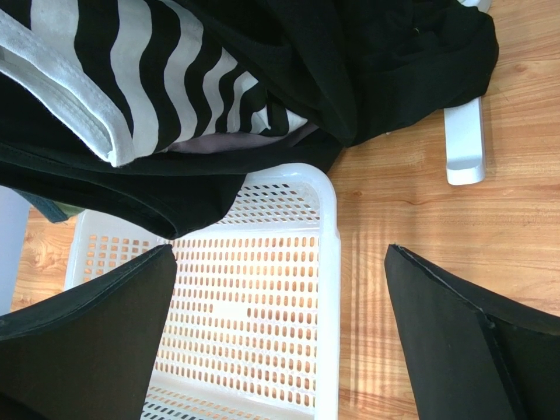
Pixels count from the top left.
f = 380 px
Q1. Check whether the spot at column 489, row 242 lies at a greater depth than the spot at column 418, row 259. Answer yes or no.
A1. yes

Q2. Give me the depth of the spot at column 418, row 101.
A2. 30.3 cm

Q3. how far is it the spot at column 275, row 99 to the spot at column 240, row 55
A3. 10.4 cm

Q4. How far does the camera sit from the spot at column 240, row 55?
A4. 22.1 cm

Q5. Give me the range from the camera to the spot at column 81, row 351.
A5. 8.1 cm

Q6. How far is the spot at column 275, row 99 from me, looking through this camera?
A6. 32.3 cm

Q7. Quick one: depth of the spot at column 497, row 312?
A7. 7.9 cm

